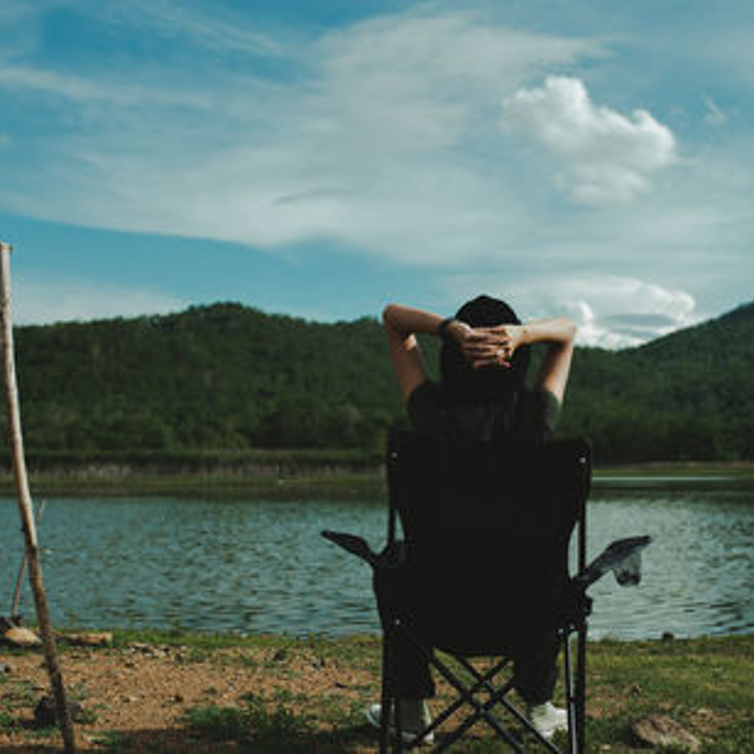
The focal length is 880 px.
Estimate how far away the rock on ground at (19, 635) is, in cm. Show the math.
Opposite edges: (2, 637), (39, 637)
Real size ≈ 30.9 cm
Size in pixels = 39 - 2 = 37 px
Distance = focal length · real size / size in pixels = 880 · 30.9 / 37 = 734.9 cm
